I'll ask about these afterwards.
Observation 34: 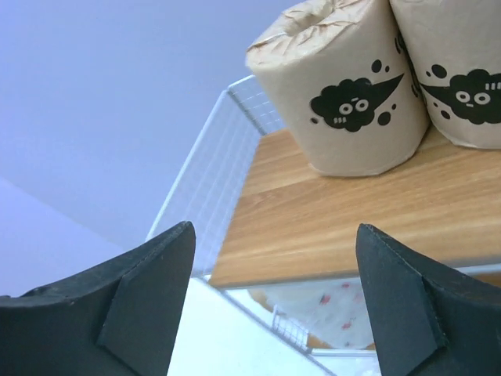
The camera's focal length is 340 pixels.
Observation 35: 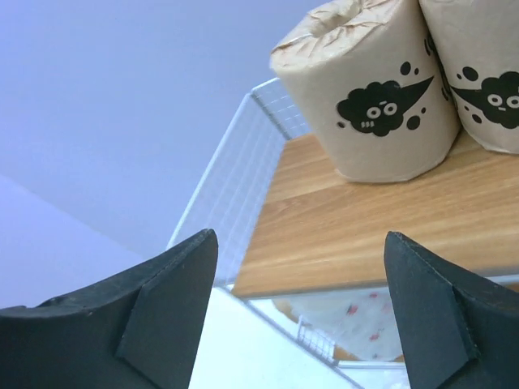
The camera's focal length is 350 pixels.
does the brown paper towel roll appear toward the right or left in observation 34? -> right
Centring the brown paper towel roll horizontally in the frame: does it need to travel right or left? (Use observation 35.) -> left
